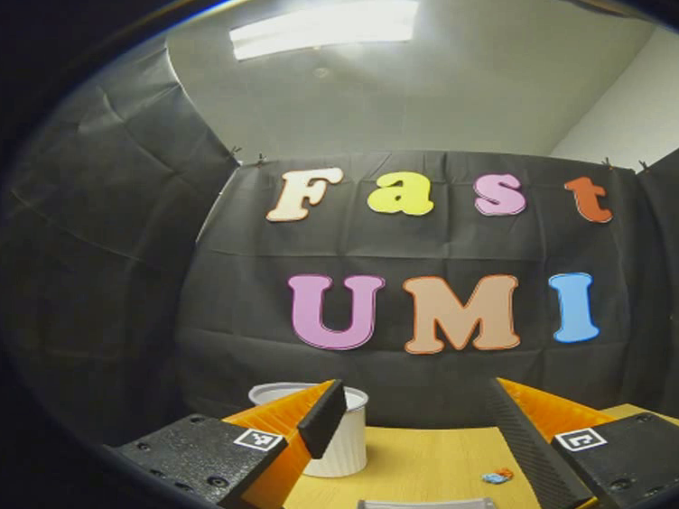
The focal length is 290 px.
How far from the camera would you say the spot at pixel column 405, row 268 is?
=> Approx. 29.4 in
Please tell me the depth of the spot at pixel column 295, row 295 as seen from the camera.
=> Approx. 31.5 in
Estimate the camera's range to the spot at pixel column 293, row 459.
=> Approx. 3.0 in
the spot at pixel column 232, row 278 vs the spot at pixel column 546, row 375, which is further away
=> The spot at pixel column 232, row 278
Quick one: depth of the spot at pixel column 517, row 344?
=> Approx. 23.1 in
Given 14 in, is the spot at pixel column 351, row 372 nearer the camera than that?
=> No
